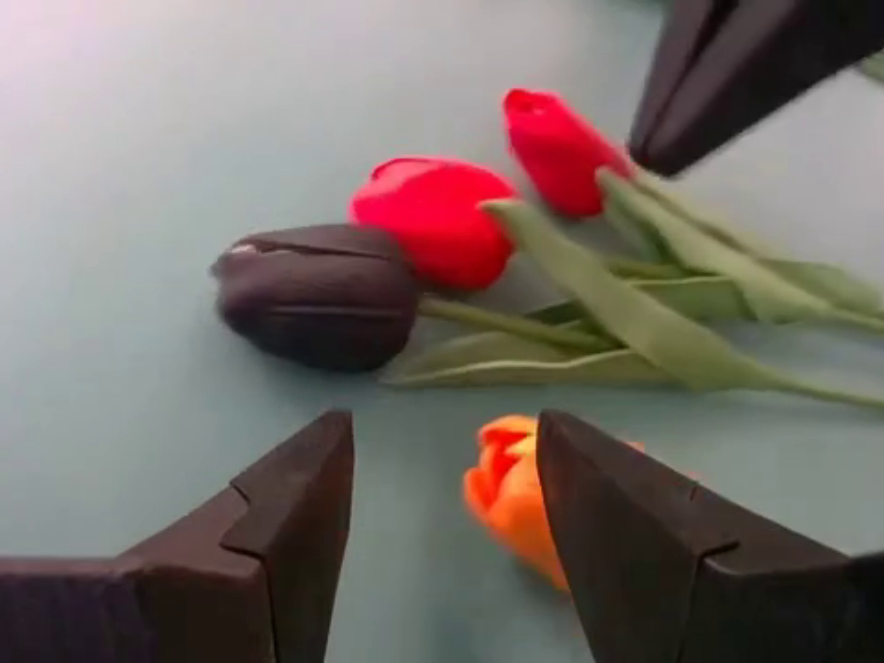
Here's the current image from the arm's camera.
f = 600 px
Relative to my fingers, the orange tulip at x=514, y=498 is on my right.
